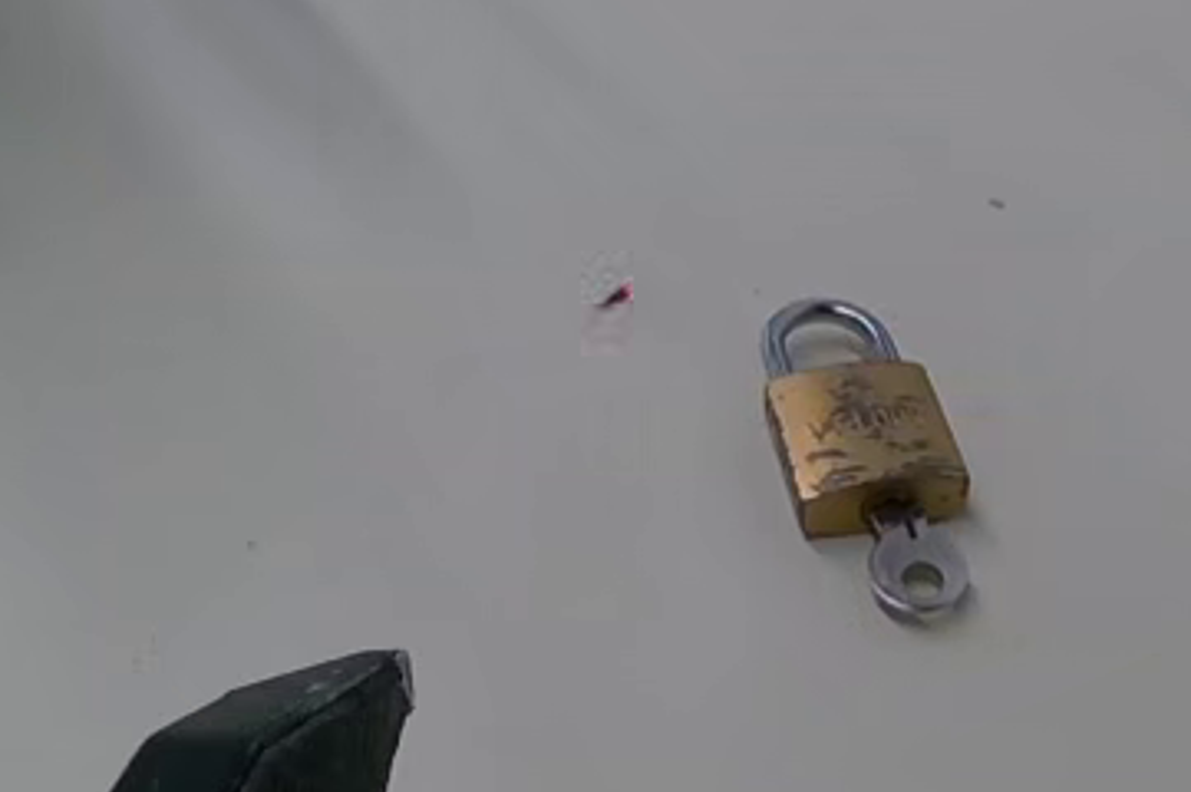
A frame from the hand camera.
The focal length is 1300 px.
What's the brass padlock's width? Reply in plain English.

About 0.024 meters.

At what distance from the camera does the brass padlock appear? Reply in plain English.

The depth is 0.179 meters.

